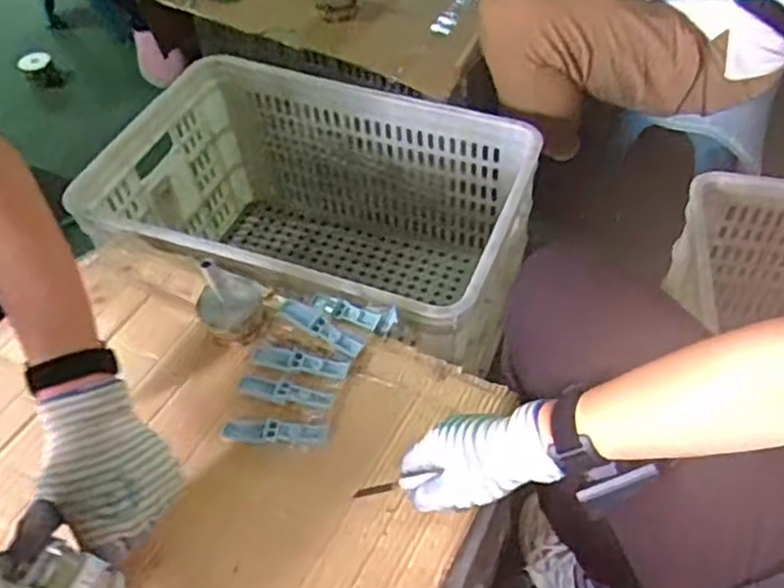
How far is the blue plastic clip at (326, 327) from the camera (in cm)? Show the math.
Endpoints: (281, 303), (361, 351)
Real span: about 9.1 cm
Apparent span = sqrt((361 - 281)^2 + (351 - 303)^2) = 93 px
Focal length: about 730 px
Distance from the camera = focal length * real span / apparent span = 730 * 9.1 / 93 = 71.4 cm
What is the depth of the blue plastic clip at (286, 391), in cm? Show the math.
Endpoints: (238, 385), (334, 402)
Real span: about 9.0 cm
Apparent span = sqrt((334 - 238)^2 + (402 - 385)^2) = 97 px
Distance from the camera = focal length * real span / apparent span = 730 * 9.0 / 97 = 67.7 cm
